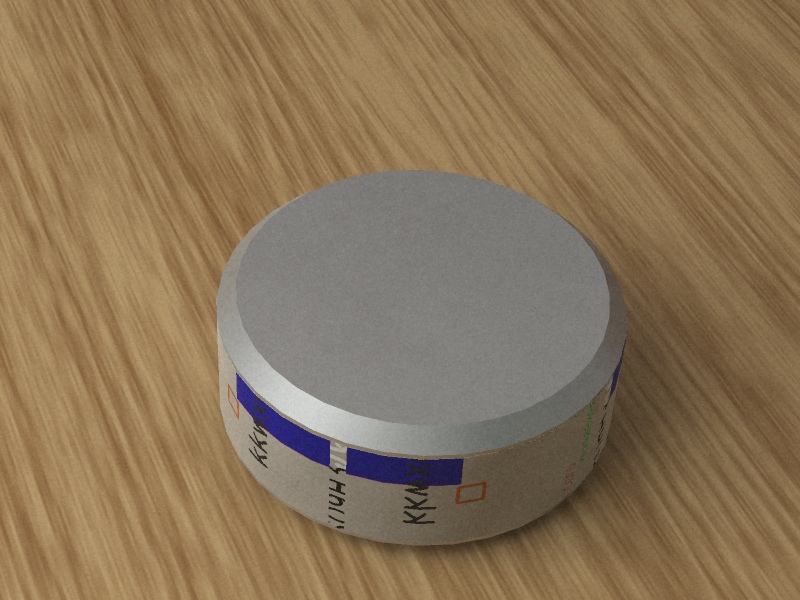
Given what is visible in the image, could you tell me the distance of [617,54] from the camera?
481 mm

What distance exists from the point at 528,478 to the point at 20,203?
0.16 m

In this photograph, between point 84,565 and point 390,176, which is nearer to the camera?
point 84,565

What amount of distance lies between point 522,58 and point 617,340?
147 millimetres

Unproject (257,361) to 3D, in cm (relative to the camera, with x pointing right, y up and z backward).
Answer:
(-2.8, -1.2, -34.0)

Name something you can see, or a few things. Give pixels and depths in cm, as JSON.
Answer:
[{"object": "can", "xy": [418, 356], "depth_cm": 34.1}]

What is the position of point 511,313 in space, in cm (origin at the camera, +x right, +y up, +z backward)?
(2.3, -0.3, -35.2)

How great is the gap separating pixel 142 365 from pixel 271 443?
0.05 m

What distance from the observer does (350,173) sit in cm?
43.7

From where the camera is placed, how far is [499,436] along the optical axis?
33.0 cm

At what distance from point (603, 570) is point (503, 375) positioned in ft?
0.15

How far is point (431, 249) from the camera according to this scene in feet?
1.20

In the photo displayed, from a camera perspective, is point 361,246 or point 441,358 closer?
point 441,358

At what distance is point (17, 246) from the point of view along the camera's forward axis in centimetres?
41.2

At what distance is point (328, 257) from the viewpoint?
14.23 inches

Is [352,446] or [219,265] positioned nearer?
[352,446]

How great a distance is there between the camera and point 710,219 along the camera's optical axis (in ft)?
1.41

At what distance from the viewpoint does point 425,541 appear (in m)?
0.34
